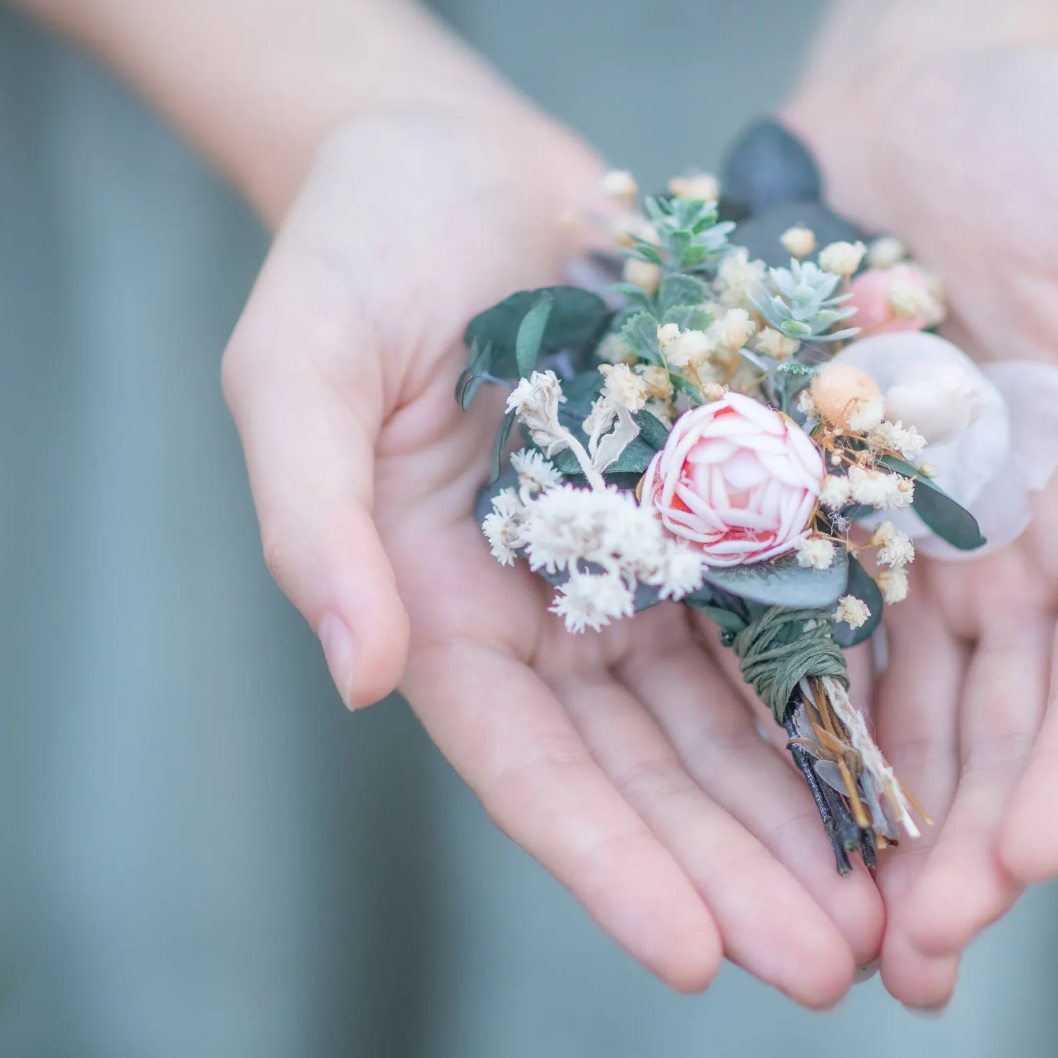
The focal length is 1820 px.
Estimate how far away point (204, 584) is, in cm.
37.9
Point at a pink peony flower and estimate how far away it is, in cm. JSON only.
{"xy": [734, 482], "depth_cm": 25.4}
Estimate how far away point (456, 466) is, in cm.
28.6
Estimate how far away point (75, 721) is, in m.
0.381
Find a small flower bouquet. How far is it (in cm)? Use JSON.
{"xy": [755, 448], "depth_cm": 25.7}
